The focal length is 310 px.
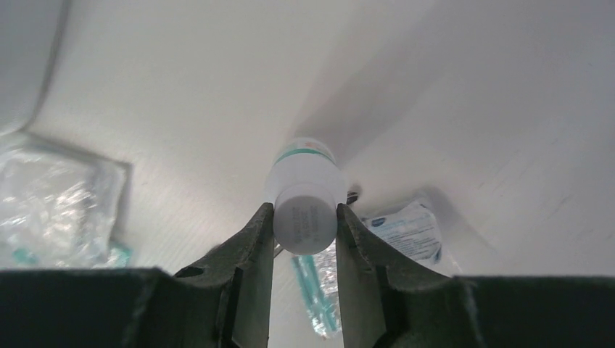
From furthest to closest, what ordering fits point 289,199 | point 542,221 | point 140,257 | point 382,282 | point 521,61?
point 140,257
point 542,221
point 521,61
point 289,199
point 382,282

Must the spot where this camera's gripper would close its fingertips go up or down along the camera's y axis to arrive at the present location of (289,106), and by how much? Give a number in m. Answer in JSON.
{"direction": "up", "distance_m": 0.067}

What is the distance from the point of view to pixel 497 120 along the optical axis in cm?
22.5

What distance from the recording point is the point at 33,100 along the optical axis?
0.758ft

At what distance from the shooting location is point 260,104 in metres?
0.230

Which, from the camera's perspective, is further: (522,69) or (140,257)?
(140,257)

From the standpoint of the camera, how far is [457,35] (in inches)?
8.34

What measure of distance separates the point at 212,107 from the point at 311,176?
0.121 meters

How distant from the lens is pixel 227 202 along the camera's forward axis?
0.252 metres

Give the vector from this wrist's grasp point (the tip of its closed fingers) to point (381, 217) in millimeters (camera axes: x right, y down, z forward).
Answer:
(55, 16, 86)

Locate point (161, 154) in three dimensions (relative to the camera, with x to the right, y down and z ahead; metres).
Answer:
(-0.117, -0.015, 0.244)

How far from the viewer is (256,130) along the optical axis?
23.5 cm

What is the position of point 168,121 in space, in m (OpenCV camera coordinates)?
(-0.108, -0.040, 0.237)

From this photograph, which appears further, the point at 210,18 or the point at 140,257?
the point at 140,257

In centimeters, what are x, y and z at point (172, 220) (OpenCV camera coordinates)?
(-11.4, 3.8, 25.8)

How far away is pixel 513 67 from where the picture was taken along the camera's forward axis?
0.215 meters

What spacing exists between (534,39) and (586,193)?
0.406 feet

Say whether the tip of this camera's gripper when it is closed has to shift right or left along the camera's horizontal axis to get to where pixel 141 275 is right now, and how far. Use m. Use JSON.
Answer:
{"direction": "left", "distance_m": 0.018}

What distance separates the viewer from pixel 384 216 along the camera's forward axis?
23.6 cm

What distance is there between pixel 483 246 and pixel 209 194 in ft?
0.737

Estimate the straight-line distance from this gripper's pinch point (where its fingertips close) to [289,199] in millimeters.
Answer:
21

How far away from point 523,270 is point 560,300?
0.906 feet

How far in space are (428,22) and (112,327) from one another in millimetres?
238

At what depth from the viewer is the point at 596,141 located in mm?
225

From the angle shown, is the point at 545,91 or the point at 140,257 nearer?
the point at 545,91

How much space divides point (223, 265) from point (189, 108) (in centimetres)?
18.5

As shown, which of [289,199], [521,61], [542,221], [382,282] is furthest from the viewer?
[542,221]
